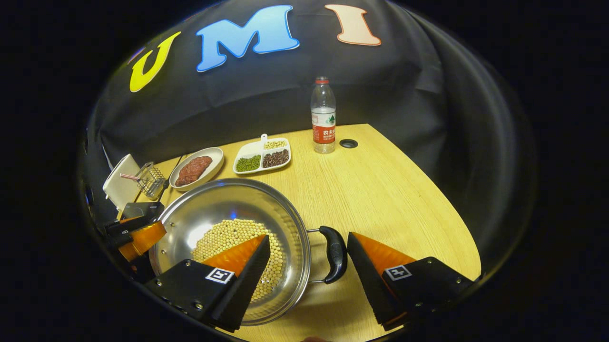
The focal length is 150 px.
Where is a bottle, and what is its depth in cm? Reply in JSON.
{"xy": [322, 98], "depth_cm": 30.6}
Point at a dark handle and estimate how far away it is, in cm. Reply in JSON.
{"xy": [335, 247], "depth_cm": 13.4}
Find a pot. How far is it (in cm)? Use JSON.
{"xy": [229, 198], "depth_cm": 23.5}
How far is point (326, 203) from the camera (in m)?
0.271
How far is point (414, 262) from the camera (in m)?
0.066
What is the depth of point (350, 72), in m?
0.380
